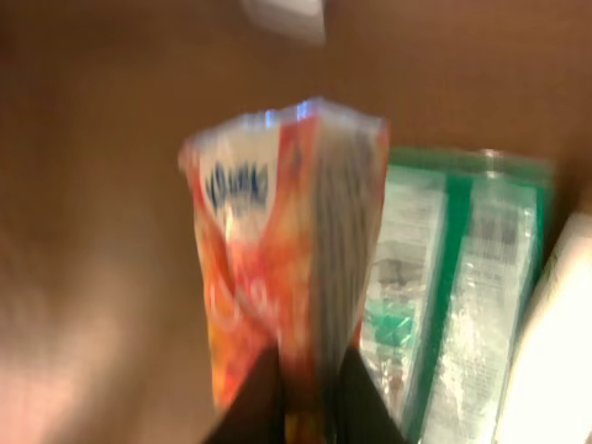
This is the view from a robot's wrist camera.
pixel x=516, y=313 observed depth	11.8 inches
pixel x=513, y=21 or pixel x=341, y=375 in front	pixel x=341, y=375
3D dist pixel x=464, y=58 to pixel x=341, y=375	13.3 inches
Euclidean distance pixel x=513, y=21 to pixel x=516, y=313	9.4 inches
depth reading for pixel x=438, y=78	13.5 inches
pixel x=472, y=51 distance to camera	13.2 inches
